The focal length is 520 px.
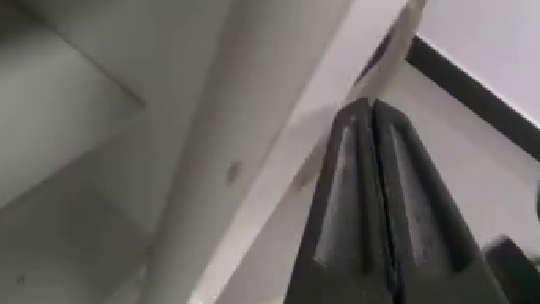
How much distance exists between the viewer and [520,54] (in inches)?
43.39

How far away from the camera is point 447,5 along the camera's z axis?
3.761 feet

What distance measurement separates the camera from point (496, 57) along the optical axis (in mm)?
1126

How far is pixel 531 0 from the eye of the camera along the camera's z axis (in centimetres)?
104.7

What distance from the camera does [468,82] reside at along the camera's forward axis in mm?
1174

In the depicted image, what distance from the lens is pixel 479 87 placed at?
1159 millimetres

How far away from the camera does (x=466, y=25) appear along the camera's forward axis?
1.144m

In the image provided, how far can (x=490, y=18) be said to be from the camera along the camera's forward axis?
3.640ft
